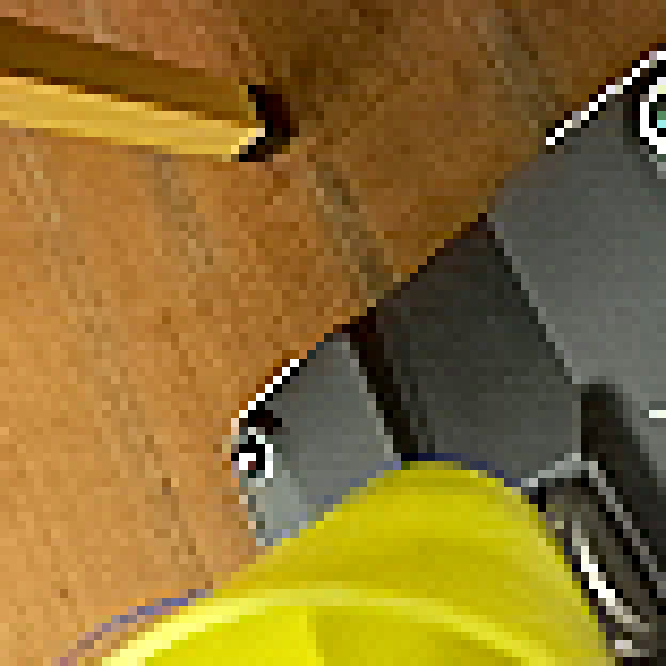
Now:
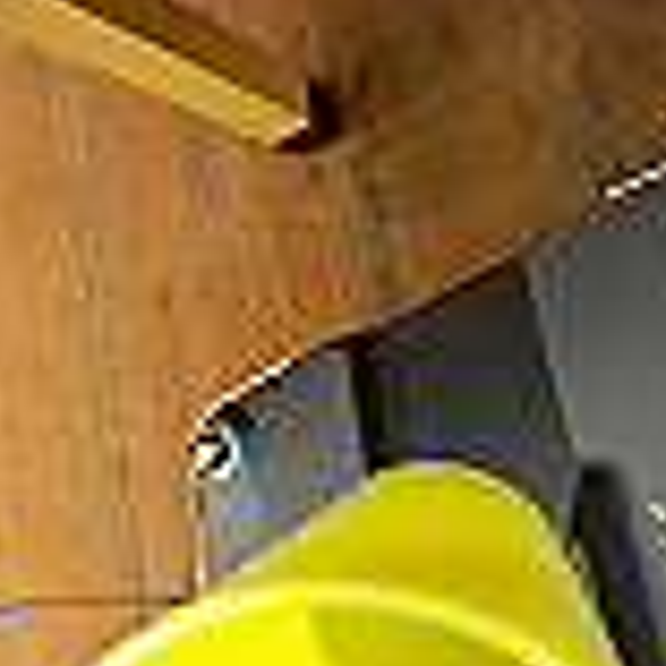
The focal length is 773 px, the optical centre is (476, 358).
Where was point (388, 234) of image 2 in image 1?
[360, 218]
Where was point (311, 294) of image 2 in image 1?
[304, 291]
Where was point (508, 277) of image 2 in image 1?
[479, 233]
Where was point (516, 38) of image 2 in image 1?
[437, 2]
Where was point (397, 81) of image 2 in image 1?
[334, 70]
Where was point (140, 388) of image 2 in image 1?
[167, 416]
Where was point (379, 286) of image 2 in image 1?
[366, 268]
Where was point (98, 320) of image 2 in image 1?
[110, 362]
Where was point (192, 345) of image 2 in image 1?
[204, 365]
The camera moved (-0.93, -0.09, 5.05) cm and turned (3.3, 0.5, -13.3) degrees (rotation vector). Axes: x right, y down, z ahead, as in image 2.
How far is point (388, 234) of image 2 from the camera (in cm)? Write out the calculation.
In image 1: (360, 218)
Lens distortion: small
Without the rotation = (360, 218) rotated by (-3.3, -0.5, 13.3) degrees = (384, 240)
Shift in y = 240 - 234 = 6 px, too small to triangulate
Estimated depth: about 100.0 cm
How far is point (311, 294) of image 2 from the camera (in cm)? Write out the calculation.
In image 1: (304, 291)
Lens distortion: small
Without the rotation = (304, 291) rotated by (-3.3, -0.5, 13.3) degrees = (313, 297)
Shift in y = 297 - 294 = 3 px, too small to triangulate
Estimated depth: about 106.7 cm
